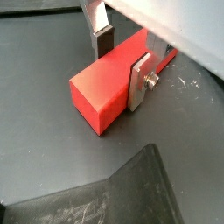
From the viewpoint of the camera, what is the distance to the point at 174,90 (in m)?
0.16

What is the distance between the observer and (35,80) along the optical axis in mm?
164

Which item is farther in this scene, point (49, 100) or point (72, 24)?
point (72, 24)

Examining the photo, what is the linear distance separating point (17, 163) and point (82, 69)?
0.346 ft

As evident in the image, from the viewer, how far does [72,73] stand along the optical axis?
0.17m

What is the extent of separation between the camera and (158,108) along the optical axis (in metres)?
0.15

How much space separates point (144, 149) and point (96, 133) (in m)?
0.06

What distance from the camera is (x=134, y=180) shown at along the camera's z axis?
0.276ft

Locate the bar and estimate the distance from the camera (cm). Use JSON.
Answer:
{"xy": [99, 86], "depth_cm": 12.1}

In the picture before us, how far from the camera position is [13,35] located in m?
0.22

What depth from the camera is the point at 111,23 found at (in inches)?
9.55

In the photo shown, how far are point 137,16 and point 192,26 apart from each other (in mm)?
32

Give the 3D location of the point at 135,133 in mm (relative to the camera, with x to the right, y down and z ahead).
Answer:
(24, 15, 130)

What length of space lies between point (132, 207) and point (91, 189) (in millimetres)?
32

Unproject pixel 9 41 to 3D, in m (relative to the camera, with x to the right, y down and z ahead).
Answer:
(-0.153, -0.082, 0.208)

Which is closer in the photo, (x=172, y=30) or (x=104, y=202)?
(x=172, y=30)

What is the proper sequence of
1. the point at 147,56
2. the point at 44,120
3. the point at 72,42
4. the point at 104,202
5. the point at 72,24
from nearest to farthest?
the point at 104,202, the point at 147,56, the point at 44,120, the point at 72,42, the point at 72,24

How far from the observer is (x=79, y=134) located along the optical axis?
129mm
